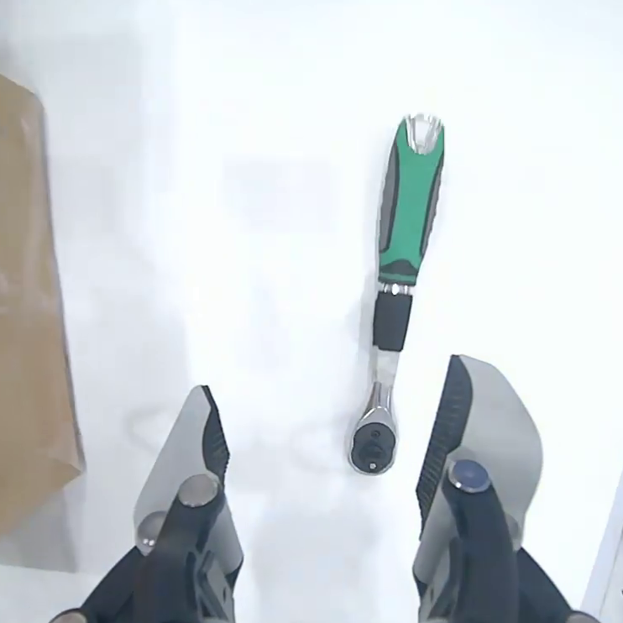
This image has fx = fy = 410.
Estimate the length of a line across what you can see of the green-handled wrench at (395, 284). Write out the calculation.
Physical size: about 20.5 cm
Edges: (365, 474), (423, 115)
Size in pixels = sqrt((423 - 365)^2 + (474 - 115)^2) = 364 px
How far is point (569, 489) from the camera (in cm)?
28.3
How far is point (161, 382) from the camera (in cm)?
26.5
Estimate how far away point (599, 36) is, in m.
0.21
